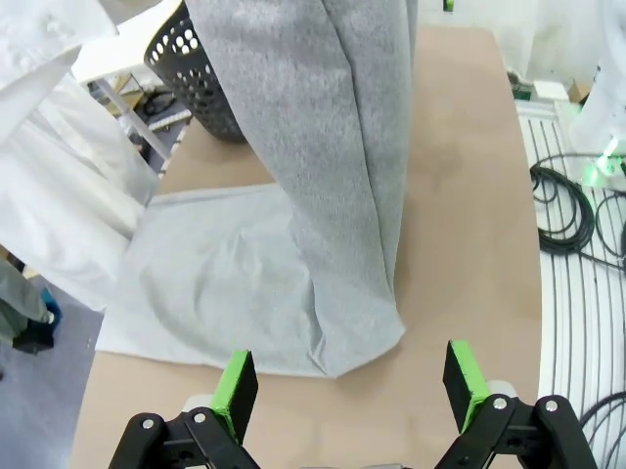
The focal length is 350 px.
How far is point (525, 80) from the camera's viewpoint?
1268mm

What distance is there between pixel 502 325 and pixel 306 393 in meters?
0.231

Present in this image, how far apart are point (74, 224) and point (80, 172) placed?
0.270 feet

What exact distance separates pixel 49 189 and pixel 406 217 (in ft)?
1.700

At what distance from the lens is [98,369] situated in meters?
0.428

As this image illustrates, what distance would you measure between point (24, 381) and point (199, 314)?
77.17 inches

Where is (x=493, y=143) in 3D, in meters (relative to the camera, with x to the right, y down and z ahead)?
(0.268, -0.141, 0.461)

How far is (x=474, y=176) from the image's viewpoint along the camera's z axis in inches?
17.40

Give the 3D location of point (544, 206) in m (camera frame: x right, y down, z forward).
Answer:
(0.416, -0.058, 0.536)

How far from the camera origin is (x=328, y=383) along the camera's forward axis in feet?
1.200

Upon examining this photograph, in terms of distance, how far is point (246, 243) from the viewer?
47.0 centimetres

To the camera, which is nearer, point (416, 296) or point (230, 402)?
point (230, 402)

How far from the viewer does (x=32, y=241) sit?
0.447 m

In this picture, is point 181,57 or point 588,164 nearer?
point 181,57

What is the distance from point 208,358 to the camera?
0.406m

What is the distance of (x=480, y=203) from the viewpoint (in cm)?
42.2

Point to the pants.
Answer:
(323, 166)

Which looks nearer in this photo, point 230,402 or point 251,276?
point 230,402
